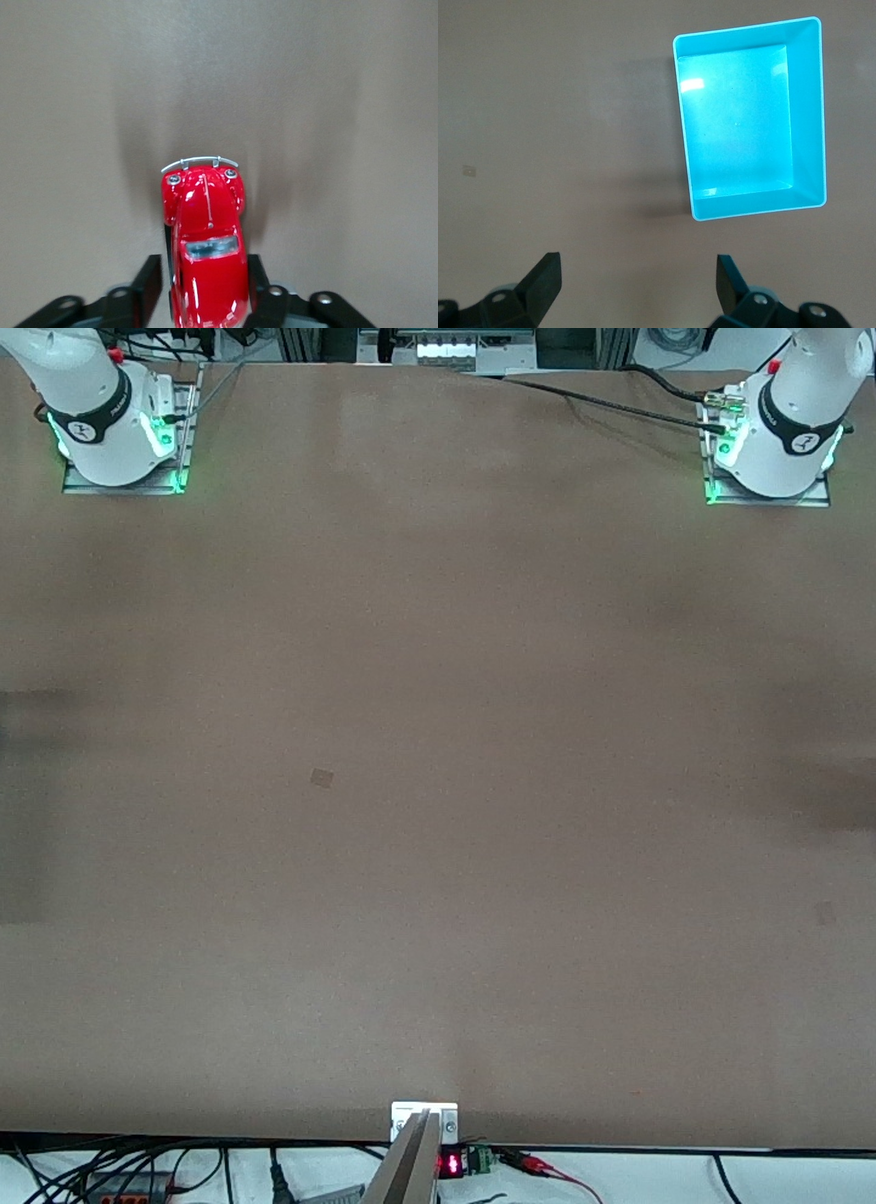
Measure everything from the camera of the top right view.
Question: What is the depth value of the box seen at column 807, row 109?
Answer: around 48.0 cm

